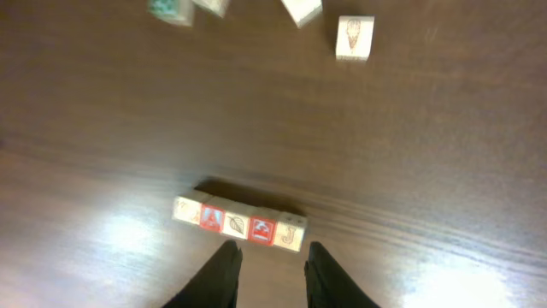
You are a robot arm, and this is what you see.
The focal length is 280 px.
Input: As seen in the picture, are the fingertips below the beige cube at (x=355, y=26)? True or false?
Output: True.
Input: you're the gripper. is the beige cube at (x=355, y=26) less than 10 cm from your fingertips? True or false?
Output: False.
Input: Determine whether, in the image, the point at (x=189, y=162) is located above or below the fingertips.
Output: Above.
